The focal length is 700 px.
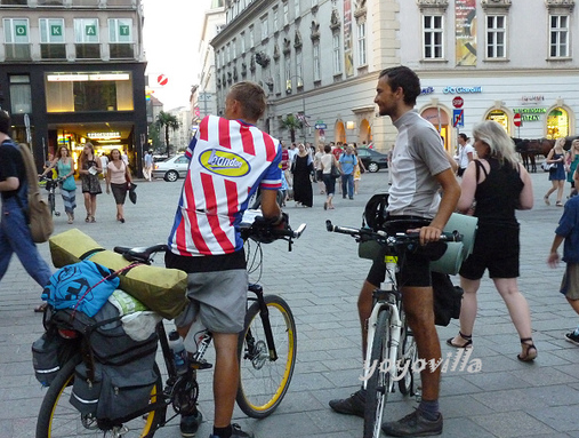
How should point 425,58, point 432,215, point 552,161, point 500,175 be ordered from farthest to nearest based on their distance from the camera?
1. point 425,58
2. point 552,161
3. point 500,175
4. point 432,215

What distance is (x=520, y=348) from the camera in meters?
5.44

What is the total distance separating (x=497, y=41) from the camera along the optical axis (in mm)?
39475

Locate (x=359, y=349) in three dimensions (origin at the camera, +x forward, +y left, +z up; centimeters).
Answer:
(543, -54, -100)

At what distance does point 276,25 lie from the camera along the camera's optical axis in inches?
2235

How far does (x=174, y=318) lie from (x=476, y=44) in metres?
38.8

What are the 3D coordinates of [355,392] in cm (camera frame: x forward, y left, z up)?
(421, -40, -104)

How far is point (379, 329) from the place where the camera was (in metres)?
3.59

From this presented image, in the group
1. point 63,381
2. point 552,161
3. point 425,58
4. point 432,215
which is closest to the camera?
point 63,381

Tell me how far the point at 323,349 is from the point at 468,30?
36614 mm

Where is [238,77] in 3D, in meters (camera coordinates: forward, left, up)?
(70.46, 5.16, 14.20)

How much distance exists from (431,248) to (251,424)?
1425 millimetres

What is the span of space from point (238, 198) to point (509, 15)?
3949 centimetres

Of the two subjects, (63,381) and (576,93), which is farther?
(576,93)

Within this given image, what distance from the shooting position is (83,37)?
134 ft

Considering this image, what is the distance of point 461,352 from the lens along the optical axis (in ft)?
17.3

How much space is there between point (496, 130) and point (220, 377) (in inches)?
109

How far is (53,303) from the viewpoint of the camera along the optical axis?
9.70 feet

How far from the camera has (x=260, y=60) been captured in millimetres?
53987

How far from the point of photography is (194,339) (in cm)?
365

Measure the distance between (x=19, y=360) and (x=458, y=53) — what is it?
37.0m

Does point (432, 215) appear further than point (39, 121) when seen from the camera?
No

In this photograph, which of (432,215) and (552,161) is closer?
(432,215)
